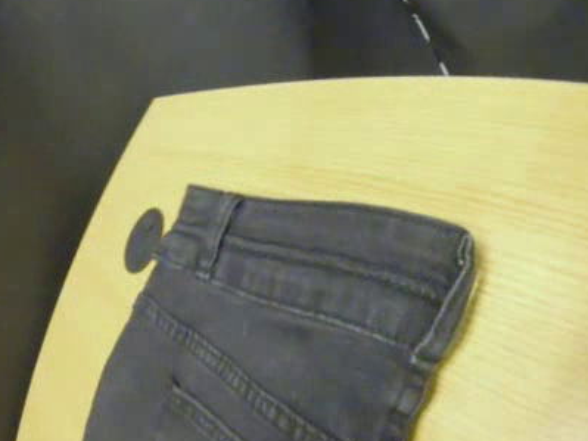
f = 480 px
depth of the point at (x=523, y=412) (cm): 12.7
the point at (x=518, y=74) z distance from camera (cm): 73.8
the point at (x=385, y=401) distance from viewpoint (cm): 15.4
